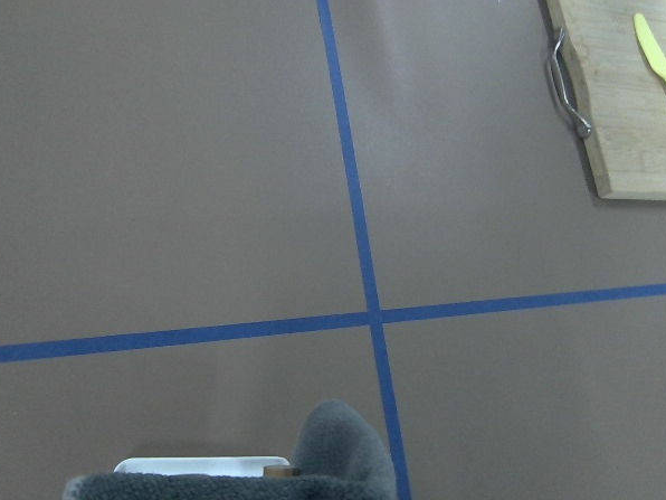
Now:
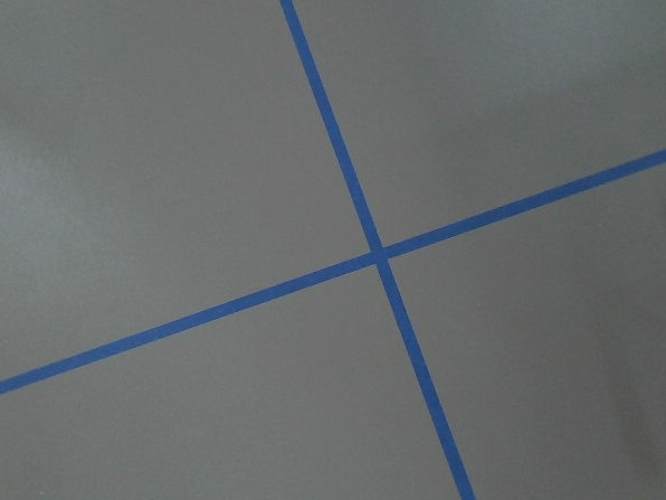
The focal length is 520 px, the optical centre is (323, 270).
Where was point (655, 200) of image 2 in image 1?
[106, 393]
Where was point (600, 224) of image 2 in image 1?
[21, 409]
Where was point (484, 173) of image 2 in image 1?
out of view
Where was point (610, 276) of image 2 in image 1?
[3, 484]
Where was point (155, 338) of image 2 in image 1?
out of view
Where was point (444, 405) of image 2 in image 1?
out of view
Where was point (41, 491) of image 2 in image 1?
out of view
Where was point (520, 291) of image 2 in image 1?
out of view
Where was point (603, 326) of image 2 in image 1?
out of view
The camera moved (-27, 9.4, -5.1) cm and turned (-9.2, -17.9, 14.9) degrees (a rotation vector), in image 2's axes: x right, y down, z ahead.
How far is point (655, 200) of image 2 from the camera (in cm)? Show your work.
Same point in image 1: (106, 393)
Lens distortion: small
Corrected for the turn = (106, 393) rotated by (9.2, 17.9, -14.9) degrees = (306, 329)
Parallax in x = 306 - 655 = -349 px
Pixels from centre = 306 - 323 = -17 px
Depth = (focal length * move right - pixels from centre * move ahead) / parallax = (520 * (-27) - (-17) * (-5.1)) / (-349) = (-14040 - 86.7) / (-349) = -14126.7 / (-349) = 40.5 cm
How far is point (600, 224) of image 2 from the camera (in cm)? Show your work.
Same point in image 1: (21, 409)
Lens distortion: small
Corrected for the turn = (21, 409) rotated by (9.2, 17.9, -14.9) degrees = (243, 356)
Parallax in x = 243 - 600 = -357 px
Pixels from centre = 243 - 323 = -80 px
Depth = (focal length * move right - pixels from centre * move ahead) / parallax = (520 * (-27) - (-80) * (-5.1)) / (-357) = (-14040 - 408) / (-357) = -14448 / (-357) = 40.5 cm
